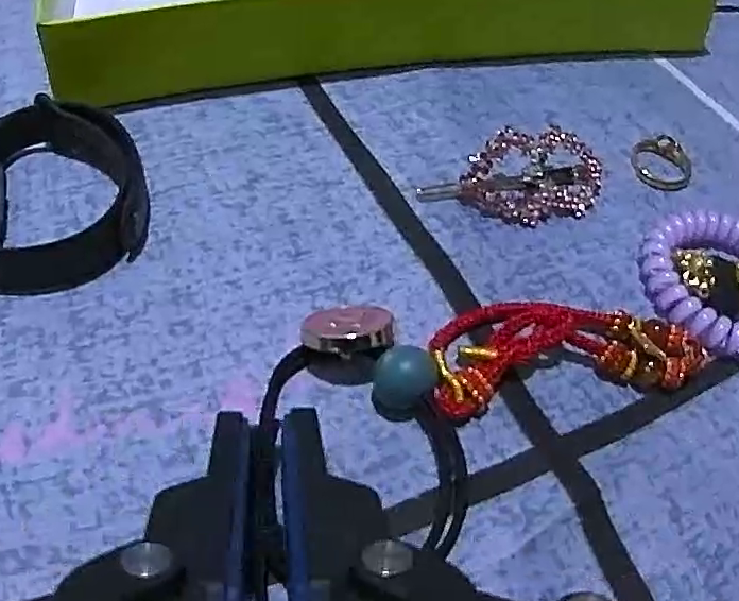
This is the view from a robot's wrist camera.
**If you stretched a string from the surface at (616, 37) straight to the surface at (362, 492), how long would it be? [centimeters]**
22.0

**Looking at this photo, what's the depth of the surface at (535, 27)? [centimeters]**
22.3

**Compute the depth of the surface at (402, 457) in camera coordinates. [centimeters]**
12.7

